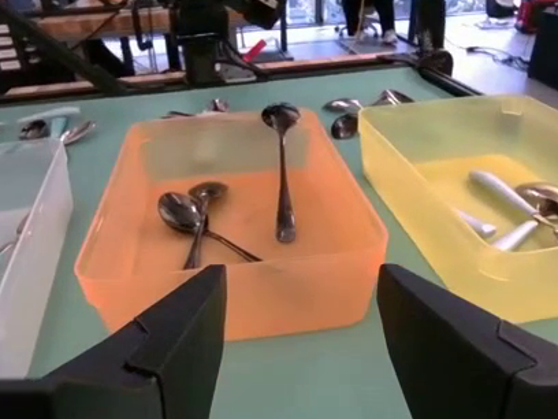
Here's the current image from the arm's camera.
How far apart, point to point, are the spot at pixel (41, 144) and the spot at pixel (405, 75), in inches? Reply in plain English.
26.1 inches
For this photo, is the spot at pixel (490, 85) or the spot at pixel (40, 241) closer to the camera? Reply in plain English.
Looks like the spot at pixel (40, 241).
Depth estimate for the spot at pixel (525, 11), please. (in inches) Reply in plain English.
Approximately 202.0 inches.
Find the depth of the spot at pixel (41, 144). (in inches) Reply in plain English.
It's 16.9 inches away.
